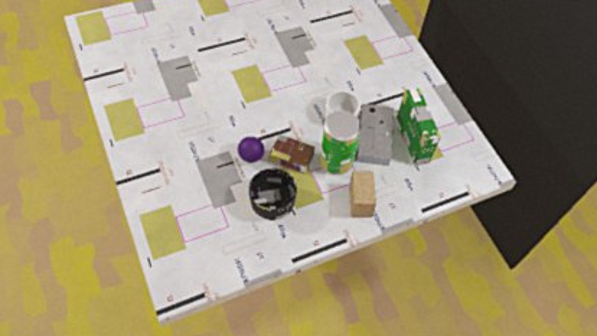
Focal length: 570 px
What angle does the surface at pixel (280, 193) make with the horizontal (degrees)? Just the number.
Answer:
1
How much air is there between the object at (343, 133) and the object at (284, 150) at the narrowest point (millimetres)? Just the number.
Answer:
13
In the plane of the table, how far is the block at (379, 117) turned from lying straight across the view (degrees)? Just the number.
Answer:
83
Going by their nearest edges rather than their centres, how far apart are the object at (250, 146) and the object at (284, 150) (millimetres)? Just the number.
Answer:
10
